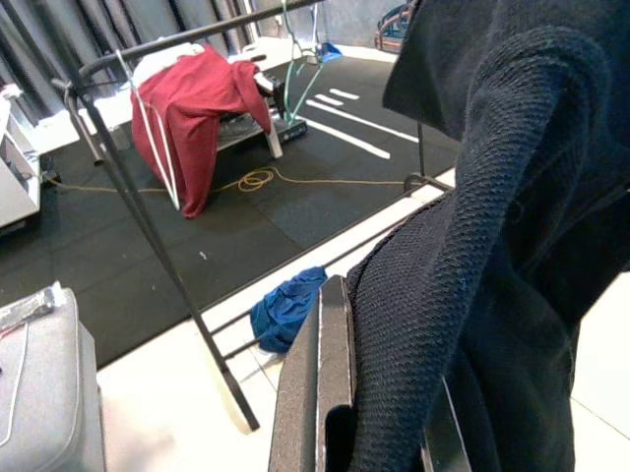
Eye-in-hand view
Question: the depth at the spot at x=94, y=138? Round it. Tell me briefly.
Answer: 67 centimetres from the camera.

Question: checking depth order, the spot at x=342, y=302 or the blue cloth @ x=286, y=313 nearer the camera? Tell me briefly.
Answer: The spot at x=342, y=302, by the look of it.

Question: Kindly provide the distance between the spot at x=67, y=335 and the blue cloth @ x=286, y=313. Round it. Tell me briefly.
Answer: approx 53 centimetres

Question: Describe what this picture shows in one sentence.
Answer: A gripper is up against a dark knitted garment near a black metal rack, with a red cloth draped over something, a crumpled blue cloth and a coiled cable on black matting in the background.

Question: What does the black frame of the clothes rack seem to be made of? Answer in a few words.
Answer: Black-coated metal tubing

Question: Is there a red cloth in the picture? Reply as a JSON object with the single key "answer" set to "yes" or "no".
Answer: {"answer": "yes"}

